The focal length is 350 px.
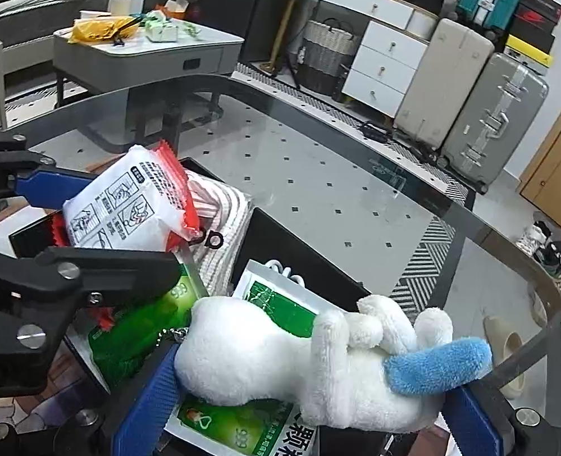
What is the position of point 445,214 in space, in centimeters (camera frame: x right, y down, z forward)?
(23.1, -2.2, 44.7)

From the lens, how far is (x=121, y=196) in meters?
0.13

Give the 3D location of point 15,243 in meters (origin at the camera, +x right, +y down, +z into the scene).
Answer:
(-0.125, 0.004, 0.126)

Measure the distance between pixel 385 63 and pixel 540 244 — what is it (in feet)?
4.05

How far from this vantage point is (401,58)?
63.70 inches

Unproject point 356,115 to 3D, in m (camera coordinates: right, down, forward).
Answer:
(0.430, -0.658, 1.902)

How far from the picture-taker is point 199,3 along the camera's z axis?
2068 millimetres

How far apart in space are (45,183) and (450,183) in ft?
5.84

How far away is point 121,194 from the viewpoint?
0.423 ft

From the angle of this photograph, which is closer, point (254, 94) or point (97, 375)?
point (97, 375)

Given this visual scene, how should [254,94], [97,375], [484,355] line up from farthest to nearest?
[254,94], [97,375], [484,355]

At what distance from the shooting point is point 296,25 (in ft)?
6.86

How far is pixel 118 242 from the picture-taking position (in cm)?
12.1

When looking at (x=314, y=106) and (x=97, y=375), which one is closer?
(x=97, y=375)

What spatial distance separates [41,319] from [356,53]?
207.9cm

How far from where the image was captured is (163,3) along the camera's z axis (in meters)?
2.25

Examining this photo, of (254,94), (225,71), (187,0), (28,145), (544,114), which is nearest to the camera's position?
(28,145)

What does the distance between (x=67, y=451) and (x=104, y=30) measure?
3.902ft

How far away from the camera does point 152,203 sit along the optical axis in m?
0.13

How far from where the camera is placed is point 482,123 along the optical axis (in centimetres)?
149.8

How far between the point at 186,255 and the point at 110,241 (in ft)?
0.11

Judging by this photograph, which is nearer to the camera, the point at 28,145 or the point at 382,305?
the point at 382,305

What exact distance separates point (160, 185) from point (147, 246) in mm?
25
